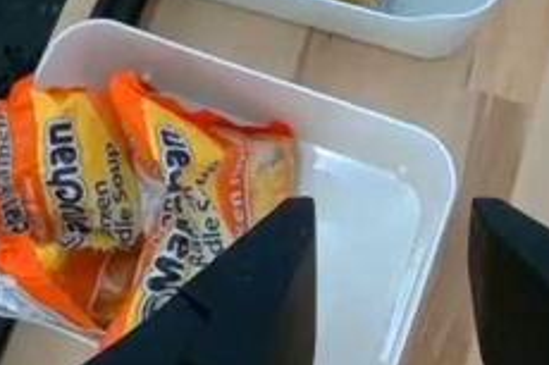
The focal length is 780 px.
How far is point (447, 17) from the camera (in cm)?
35.9
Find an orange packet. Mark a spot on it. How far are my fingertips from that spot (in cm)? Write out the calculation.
Where the fingertips would meet: pixel (391, 235), depth ≈ 11.0 cm
Orange packet: pixel (60, 203), depth ≈ 34.0 cm
Ahead = object depth - fingertip depth = 34.0 - 11.0 = 23.0 cm
Right of the fingertips ≈ -12.4 cm
Down from the fingertips ≈ 2.6 cm
Total distance = sqrt(ahead^2 + right^2 + down^2) = sqrt(23.0^2 + (-12.4)^2 + 2.6^2) = 26.3 cm
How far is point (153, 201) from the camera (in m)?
0.344
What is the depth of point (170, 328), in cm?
6.8
